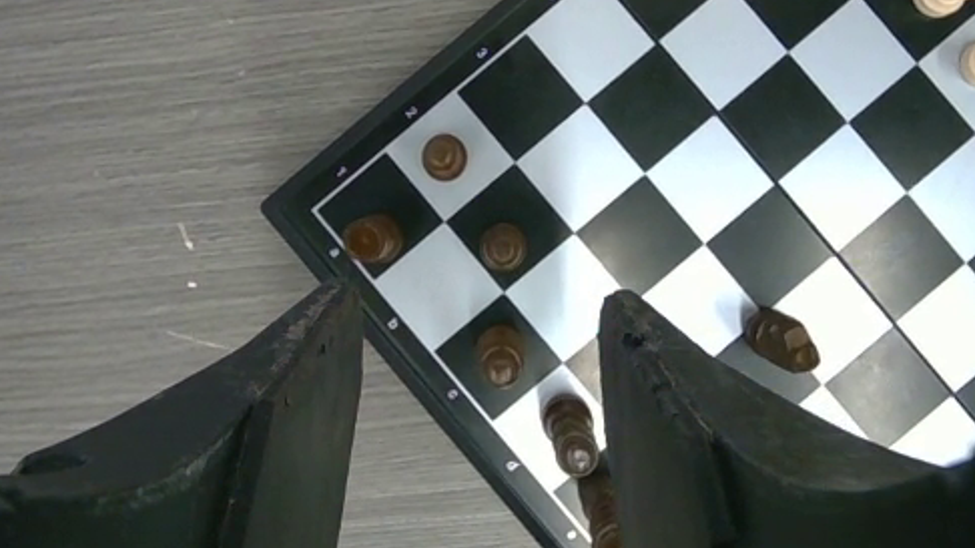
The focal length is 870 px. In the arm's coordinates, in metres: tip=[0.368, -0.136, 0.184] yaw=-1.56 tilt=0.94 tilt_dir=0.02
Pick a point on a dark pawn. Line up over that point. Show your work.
Dark pawn: at (777, 336)
Where the gripper would land: (484, 280)
Offset right in the image ≈ 0.091 m
Offset up in the image ≈ -0.017 m
Image right, in the arm's axes = (cos(yaw), sin(yaw)) = (cos(-1.56), sin(-1.56)) = (0.011, -1.000)
Image up, in the arm's axes = (-sin(yaw), cos(yaw)) = (1.000, 0.011)
Move = offset right · image right + offset up · image up = 0.091 · (0.011, -1.000) + (-0.017) · (1.000, 0.011) = (-0.016, -0.091) m
Target = tip + move = (0.368, -0.136) + (-0.016, -0.091) = (0.352, -0.227) m
Length of the move = √((-0.016)² + (-0.091)²) = 0.092 m
Already lined up (within 0.02 m)? 0.092 ≥ 0.02, so no
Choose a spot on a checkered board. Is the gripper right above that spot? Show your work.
Checkered board: at (743, 153)
Where the gripper would land: (484, 280)
Offset right in the image ≈ 0.089 m
Offset up in the image ≈ 0.043 m
Image right, in the arm's axes = (cos(yaw), sin(yaw)) = (cos(-1.56), sin(-1.56)) = (0.011, -1.000)
Image up, in the arm's axes = (-sin(yaw), cos(yaw)) = (1.000, 0.011)
Move = offset right · image right + offset up · image up = 0.089 · (0.011, -1.000) + 0.043 · (1.000, 0.011) = (0.044, -0.089) m
Target = tip + move = (0.368, -0.136) + (0.044, -0.089) = (0.412, -0.225) m
Length of the move = √(0.044² + (-0.089)²) = 0.099 m
Lined up (within 0.02 m)? 0.099 ≥ 0.02, so no
